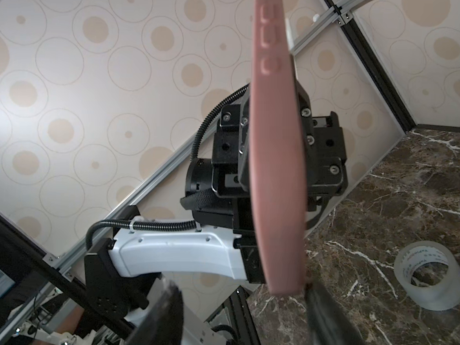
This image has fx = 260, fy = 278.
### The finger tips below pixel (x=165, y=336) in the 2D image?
no

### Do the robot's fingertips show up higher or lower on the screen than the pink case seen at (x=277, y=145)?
lower

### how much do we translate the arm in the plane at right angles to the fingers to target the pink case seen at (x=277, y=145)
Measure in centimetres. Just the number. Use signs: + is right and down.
[0.7, -6.4]

